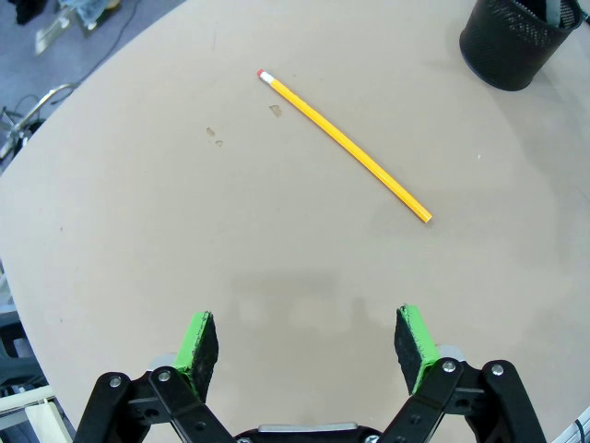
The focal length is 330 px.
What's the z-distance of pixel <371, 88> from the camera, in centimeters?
25.4 centimeters
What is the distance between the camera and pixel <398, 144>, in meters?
0.245 meters
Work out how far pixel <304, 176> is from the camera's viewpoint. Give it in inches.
9.9 inches
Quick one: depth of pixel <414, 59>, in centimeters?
25.2 centimeters
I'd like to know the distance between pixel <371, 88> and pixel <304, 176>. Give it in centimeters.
9.4 centimeters
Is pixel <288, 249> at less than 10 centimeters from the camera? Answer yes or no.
no
